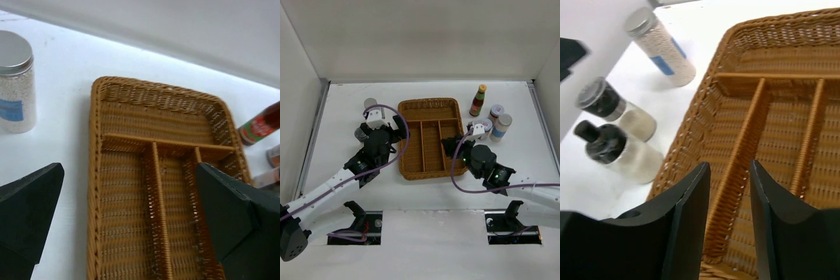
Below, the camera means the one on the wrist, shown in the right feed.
[request] How wide does the shaker at pixel (661, 47) measure (mm)?
[reply] 57 millimetres
[request] What is the true length of the shaker at pixel (661, 47), not its size in pixels (mm)?
[reply] 157 millimetres
